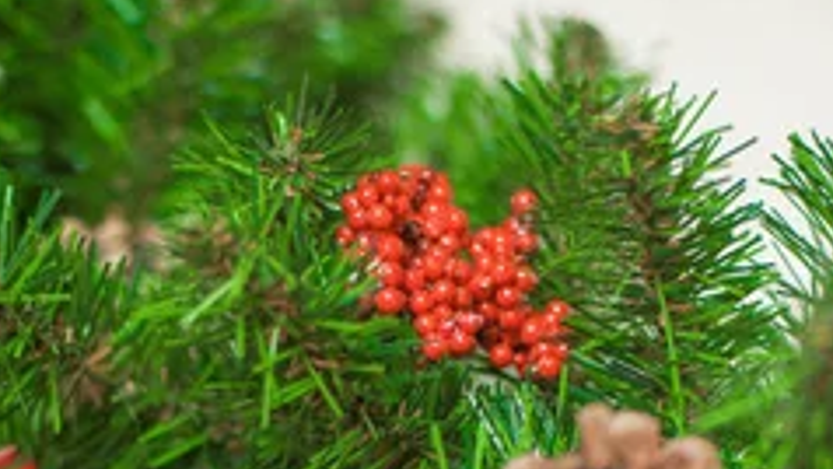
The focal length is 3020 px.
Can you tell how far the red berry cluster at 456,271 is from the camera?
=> 0.531 meters
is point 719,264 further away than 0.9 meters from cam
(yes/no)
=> no
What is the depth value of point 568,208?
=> 0.543 meters
